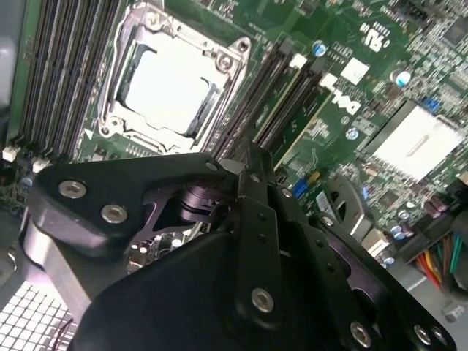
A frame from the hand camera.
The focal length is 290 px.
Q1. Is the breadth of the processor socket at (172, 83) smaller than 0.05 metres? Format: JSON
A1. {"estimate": false}

